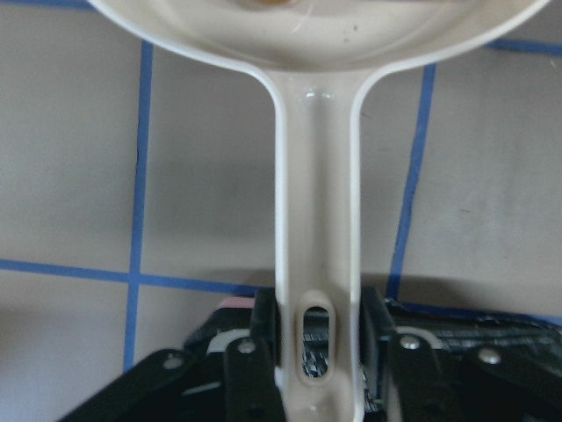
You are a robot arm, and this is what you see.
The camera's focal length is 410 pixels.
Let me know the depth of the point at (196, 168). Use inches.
14.2 inches
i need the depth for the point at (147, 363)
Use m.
0.103 metres
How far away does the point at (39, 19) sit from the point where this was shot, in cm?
34.4 centimetres
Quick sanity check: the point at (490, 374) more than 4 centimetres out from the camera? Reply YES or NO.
YES
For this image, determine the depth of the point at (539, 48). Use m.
0.343 metres
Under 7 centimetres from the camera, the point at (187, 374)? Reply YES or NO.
NO
